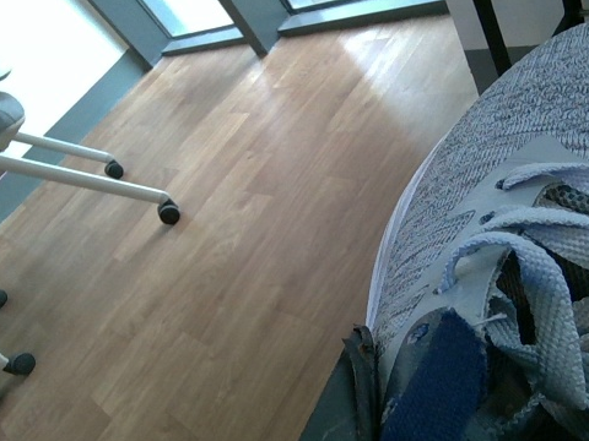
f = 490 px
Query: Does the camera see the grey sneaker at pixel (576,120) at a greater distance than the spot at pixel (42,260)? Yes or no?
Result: No.
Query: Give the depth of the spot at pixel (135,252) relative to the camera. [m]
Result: 1.287 m.
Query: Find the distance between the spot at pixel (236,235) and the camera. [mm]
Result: 1114 mm.
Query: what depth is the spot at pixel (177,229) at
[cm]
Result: 125.8 cm.
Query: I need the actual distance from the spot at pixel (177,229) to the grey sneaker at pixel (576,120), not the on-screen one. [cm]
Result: 119.0 cm.
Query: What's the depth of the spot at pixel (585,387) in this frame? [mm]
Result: 83 mm.
